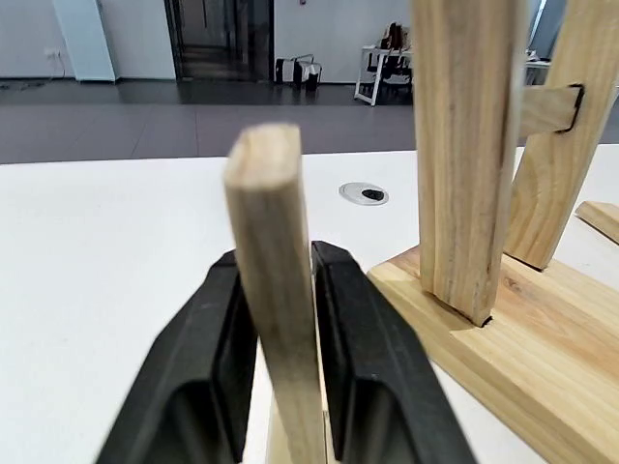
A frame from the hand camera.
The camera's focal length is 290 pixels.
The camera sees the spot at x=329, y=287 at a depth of 0.071 metres.
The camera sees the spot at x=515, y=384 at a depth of 0.141 metres.
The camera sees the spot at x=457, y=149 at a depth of 0.124 metres.
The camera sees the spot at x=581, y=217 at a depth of 0.350 metres.
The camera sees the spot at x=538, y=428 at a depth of 0.137 metres.
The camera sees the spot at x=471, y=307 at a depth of 0.162 metres.
